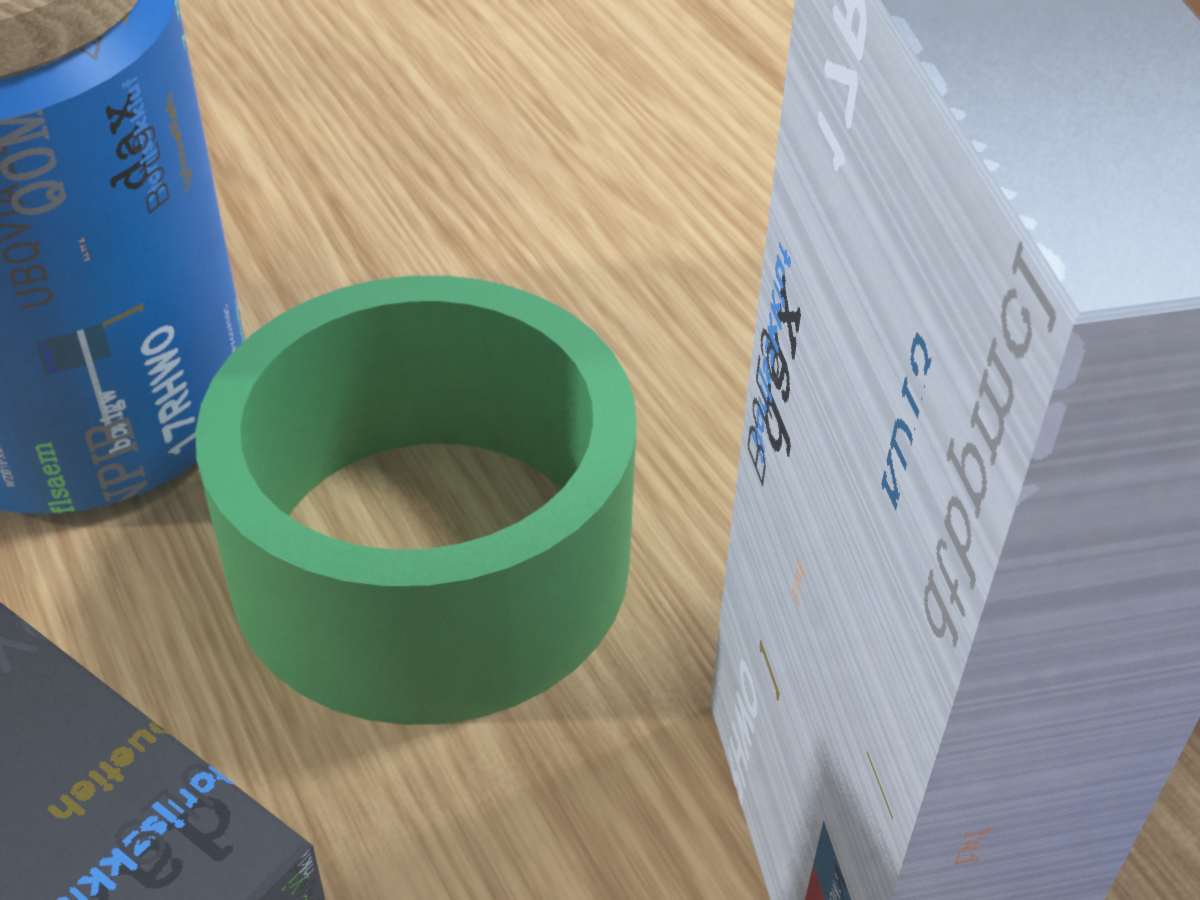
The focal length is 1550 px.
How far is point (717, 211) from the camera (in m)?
0.47
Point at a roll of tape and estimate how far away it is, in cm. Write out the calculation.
Position in the image: (407, 393)
Edges: (416, 276), (416, 724)
Size in the image = 724 - 276 = 448 px
True size ~ 10.5 cm
Distance from the camera = focal length * true size / size in the image = 1550 * 10.5 / 448 = 36.3 cm
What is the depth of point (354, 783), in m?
0.33
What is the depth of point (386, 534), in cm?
37.5
